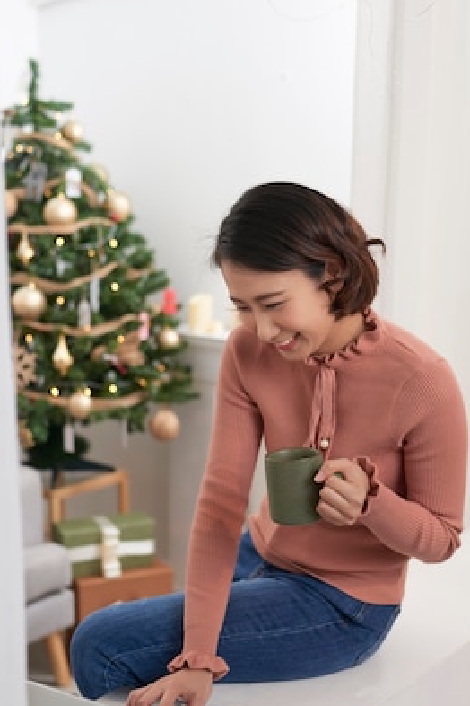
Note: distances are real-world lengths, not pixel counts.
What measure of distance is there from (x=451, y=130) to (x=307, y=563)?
2.86 feet

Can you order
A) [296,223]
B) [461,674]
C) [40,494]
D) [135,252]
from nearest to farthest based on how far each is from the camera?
[296,223]
[461,674]
[40,494]
[135,252]

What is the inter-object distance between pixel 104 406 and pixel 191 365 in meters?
0.46

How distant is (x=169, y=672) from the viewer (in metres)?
1.38

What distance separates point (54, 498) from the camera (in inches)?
141

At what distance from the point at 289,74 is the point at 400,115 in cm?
176

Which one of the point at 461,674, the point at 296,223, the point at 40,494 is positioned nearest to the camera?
the point at 296,223

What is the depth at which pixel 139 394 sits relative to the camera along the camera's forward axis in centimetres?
365

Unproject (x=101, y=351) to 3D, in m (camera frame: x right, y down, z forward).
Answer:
(-0.45, -0.01, 3.58)

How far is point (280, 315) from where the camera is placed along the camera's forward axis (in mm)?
1302

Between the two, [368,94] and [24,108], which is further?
[24,108]

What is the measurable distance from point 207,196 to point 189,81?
0.42m

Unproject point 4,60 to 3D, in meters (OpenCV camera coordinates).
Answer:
(-0.97, -1.24, 4.50)

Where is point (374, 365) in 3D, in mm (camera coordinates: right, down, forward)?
(188, 17, 1417)

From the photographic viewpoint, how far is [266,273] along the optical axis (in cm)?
127

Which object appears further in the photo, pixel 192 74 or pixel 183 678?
pixel 192 74

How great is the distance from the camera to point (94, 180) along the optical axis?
3.63m

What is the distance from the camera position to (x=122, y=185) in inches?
167

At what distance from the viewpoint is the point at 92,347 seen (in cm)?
359

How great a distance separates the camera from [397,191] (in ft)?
5.78

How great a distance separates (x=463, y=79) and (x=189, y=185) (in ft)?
6.77

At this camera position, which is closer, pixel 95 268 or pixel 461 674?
pixel 461 674
